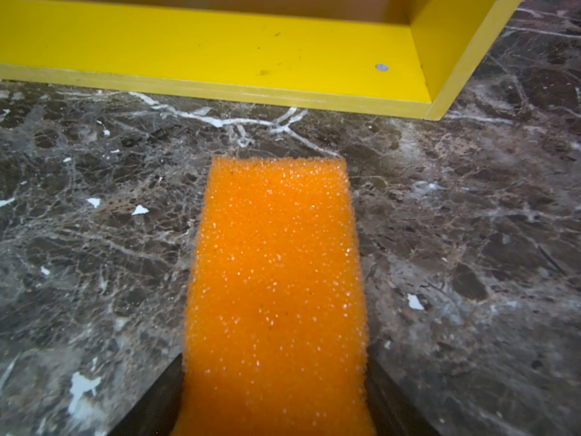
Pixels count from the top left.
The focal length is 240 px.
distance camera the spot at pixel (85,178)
14.0 cm
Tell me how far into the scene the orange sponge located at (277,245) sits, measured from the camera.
10.3 cm
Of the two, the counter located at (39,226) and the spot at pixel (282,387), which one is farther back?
the counter located at (39,226)
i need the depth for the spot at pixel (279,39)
20.5 cm
